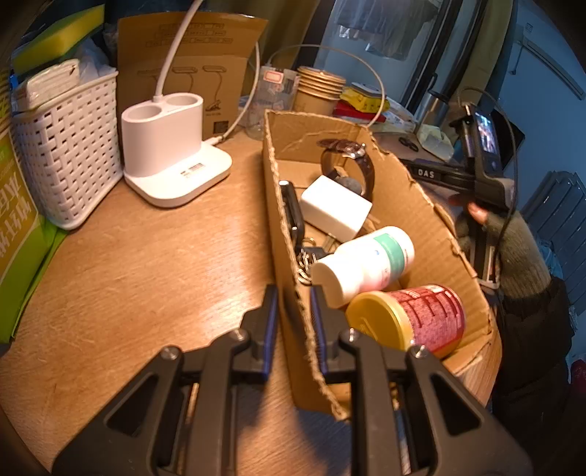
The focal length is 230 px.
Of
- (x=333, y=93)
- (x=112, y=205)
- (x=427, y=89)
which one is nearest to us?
(x=112, y=205)

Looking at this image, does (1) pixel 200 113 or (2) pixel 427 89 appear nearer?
(1) pixel 200 113

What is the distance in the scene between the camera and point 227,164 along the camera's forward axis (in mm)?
219

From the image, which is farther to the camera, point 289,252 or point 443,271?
point 443,271

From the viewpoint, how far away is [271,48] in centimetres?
31.1

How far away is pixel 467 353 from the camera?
0.295ft

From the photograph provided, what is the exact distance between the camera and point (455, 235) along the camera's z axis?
0.442ft

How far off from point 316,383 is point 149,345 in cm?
10.3

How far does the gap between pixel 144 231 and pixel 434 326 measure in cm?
21.0

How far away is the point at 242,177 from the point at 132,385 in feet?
0.710

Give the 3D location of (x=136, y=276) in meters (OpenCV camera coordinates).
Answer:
(-0.110, 0.028, 0.131)

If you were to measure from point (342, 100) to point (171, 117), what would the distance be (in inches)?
16.18

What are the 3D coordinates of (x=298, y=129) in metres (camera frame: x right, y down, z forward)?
(0.009, -0.125, 0.239)

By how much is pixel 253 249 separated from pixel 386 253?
0.099 metres

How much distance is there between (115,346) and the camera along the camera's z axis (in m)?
0.096

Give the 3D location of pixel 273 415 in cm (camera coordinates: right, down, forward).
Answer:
(-1.0, 10.3, 10.0)

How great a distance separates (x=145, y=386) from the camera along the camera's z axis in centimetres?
4.9

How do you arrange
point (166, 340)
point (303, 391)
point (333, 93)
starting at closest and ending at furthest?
point (303, 391) < point (166, 340) < point (333, 93)

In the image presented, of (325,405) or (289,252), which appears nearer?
(325,405)

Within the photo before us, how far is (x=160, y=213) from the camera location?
0.172 meters

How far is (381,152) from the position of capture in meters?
0.216

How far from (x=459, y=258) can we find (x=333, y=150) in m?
0.144

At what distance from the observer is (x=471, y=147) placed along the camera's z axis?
0.158m
